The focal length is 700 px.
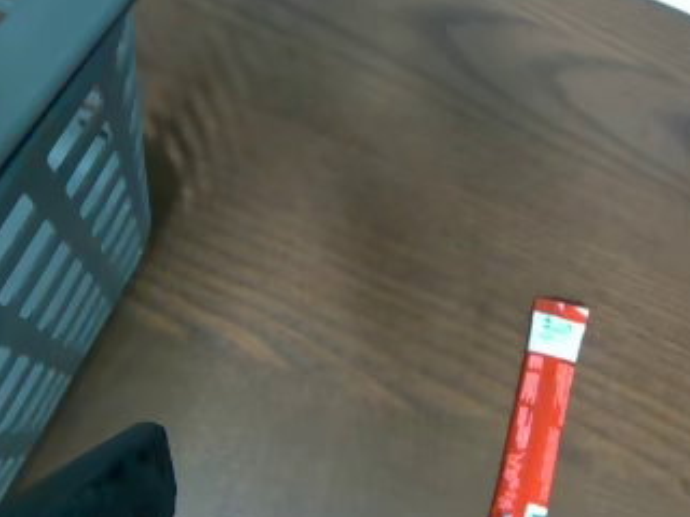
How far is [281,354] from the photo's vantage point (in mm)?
404

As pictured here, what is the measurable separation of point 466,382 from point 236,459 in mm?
133

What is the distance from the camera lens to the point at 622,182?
17.88 inches

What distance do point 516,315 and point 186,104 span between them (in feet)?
0.79

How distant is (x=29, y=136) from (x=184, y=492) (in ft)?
0.92

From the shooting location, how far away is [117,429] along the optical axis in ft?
1.27

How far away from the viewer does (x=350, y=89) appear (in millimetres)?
455

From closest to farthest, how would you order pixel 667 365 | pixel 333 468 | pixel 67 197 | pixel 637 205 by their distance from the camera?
pixel 67 197, pixel 333 468, pixel 667 365, pixel 637 205

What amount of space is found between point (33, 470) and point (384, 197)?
23.5 centimetres

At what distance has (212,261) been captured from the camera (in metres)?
0.42

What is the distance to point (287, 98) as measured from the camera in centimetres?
45.0

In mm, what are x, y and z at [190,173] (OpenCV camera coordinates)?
(-89, -51, 430)

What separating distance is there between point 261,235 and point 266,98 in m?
0.09

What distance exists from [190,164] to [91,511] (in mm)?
365

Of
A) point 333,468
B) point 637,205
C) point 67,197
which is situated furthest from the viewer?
point 637,205

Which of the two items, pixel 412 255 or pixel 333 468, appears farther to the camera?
pixel 412 255

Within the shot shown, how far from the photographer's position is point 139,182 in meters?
0.33

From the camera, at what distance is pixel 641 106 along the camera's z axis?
0.47m

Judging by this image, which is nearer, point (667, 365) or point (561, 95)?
point (667, 365)

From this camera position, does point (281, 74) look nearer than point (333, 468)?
No

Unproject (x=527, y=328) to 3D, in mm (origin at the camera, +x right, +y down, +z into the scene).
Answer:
(112, 43, 420)

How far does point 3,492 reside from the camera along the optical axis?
0.37 meters

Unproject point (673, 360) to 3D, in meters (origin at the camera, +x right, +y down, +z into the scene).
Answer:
(0.208, 0.066, 0.422)
